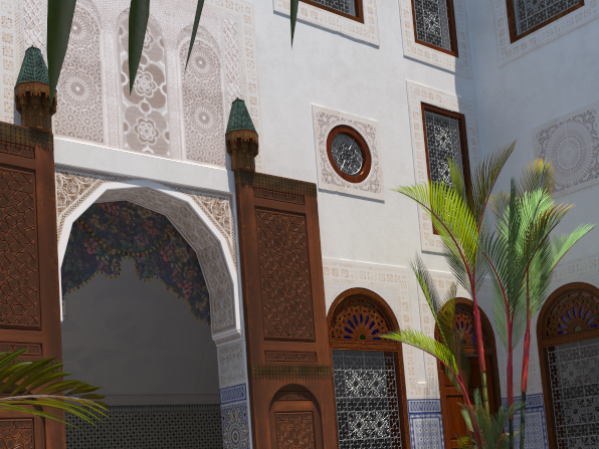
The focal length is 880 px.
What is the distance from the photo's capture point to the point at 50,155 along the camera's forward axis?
4483 mm

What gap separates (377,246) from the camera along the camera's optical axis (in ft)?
19.0

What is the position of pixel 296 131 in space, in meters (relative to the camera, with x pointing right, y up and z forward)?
(-0.01, 0.57, 5.63)

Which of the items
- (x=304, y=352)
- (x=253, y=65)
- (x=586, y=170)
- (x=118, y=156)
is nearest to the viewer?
(x=118, y=156)

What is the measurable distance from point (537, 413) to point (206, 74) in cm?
316

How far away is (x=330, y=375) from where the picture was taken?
17.0 ft

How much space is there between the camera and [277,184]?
5.33 meters

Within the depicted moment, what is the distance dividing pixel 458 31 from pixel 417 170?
1329 mm

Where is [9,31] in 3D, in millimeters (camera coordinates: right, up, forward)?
(-1418, 928, 4608)

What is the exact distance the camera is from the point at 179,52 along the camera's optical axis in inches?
205

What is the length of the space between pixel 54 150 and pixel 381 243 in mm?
2218

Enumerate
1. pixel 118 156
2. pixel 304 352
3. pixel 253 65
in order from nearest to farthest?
pixel 118 156 → pixel 304 352 → pixel 253 65

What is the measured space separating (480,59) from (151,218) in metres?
3.08

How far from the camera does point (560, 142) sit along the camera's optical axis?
6.18m

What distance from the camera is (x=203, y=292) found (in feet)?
17.1

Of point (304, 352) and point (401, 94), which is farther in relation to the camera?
point (401, 94)

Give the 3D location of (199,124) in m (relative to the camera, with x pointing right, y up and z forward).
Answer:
(-0.56, 0.56, 5.17)

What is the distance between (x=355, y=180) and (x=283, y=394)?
1.59 m

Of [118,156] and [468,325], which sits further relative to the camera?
[468,325]

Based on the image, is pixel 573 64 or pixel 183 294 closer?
pixel 183 294

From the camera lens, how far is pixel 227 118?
17.4 ft

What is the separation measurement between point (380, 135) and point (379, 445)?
3.59m

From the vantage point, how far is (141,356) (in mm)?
7109
